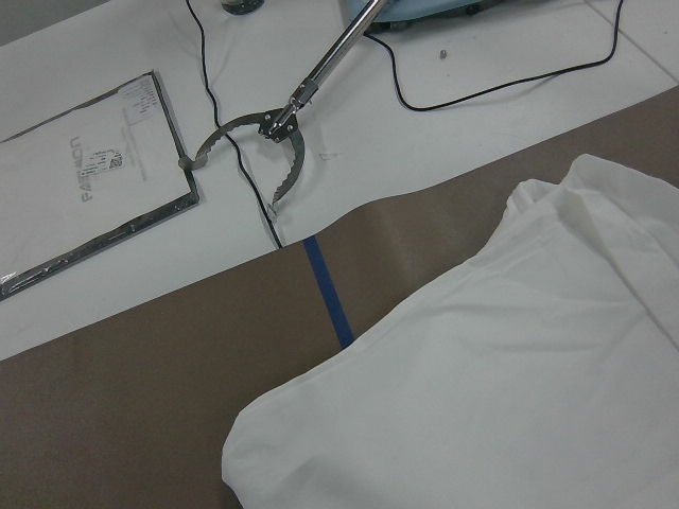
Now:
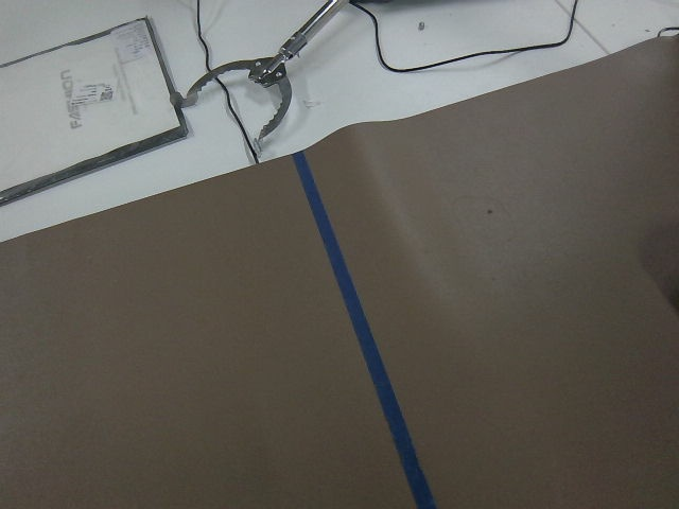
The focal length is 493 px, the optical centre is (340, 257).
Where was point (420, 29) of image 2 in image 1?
[442, 58]
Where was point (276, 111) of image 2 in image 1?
[289, 170]
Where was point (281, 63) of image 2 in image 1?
[292, 114]
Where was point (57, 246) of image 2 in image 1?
[58, 365]
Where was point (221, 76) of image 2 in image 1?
[230, 133]
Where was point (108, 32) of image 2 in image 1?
[115, 91]
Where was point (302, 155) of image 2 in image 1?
[315, 241]
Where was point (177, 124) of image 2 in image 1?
[188, 190]
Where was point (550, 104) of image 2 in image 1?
[600, 159]
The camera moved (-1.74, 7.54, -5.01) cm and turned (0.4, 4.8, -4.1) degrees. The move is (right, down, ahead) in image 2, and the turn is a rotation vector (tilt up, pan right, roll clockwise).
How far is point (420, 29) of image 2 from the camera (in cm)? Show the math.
Match in image 1: (442, 58)
Lens distortion: small
With the camera's turn undone = (442, 58) rotated by (-0.4, -4.8, 4.1) degrees = (413, 71)
Disparity in y = 71 - 29 = 42 px
Pixels from centre = 71 - 257 = -186 px
Depth = (focal length * move down - pixels from centre * move ahead) / disparity = (493 * 7.54 - (-186) * (-5.01)) / 42 = (3717.22 - 931.86) / 42 = 2785.36 / 42 = 66.3 cm
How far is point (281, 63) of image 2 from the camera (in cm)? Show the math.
Match in image 1: (292, 114)
Lens distortion: small
With the camera's turn undone = (292, 114) rotated by (-0.4, -4.8, 4.1) degrees = (260, 112)
Disparity in y = 112 - 63 = 49 px
Pixels from centre = 112 - 257 = -145 px
Depth = (focal length * move down - pixels from centre * move ahead) / disparity = (493 * 7.54 - (-145) * (-5.01)) / 49 = (3717.22 - 726.45) / 49 = 2990.77 / 49 = 61.0 cm
